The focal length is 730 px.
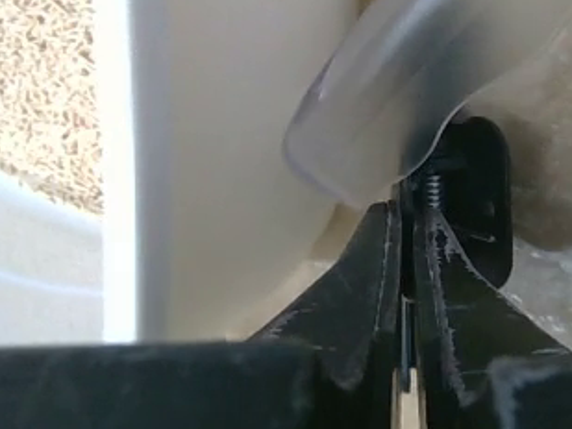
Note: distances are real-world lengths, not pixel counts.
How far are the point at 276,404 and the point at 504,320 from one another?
0.056 metres

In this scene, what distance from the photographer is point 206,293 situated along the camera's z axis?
13.8 cm

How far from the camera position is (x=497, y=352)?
77 millimetres

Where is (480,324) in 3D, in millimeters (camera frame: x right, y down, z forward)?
(23, 13, 85)

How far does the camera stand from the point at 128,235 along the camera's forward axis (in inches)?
4.65

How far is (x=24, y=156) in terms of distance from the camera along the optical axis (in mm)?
324

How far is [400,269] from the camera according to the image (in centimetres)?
11.5

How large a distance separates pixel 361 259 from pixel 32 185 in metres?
0.247

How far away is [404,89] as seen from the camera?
0.477 ft

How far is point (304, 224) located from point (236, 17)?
0.061 m

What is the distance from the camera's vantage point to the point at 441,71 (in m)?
0.144

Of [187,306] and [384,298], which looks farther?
[187,306]

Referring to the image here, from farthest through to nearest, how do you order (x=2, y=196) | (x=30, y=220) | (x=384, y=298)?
(x=2, y=196), (x=30, y=220), (x=384, y=298)

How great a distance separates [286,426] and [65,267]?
0.242m

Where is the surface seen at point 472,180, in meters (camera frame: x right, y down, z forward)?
(0.038, -0.007, 0.144)

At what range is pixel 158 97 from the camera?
0.111 meters

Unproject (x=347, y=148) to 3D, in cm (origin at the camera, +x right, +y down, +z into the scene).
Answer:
(1.3, -1.4, 15.2)

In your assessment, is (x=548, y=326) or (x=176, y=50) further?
(x=548, y=326)

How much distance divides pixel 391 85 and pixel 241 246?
43 mm

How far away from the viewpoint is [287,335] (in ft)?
0.284

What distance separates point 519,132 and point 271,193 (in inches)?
2.15

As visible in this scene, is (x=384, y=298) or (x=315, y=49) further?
(x=315, y=49)

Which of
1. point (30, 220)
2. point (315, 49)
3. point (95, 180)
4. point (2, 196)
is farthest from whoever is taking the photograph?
point (2, 196)
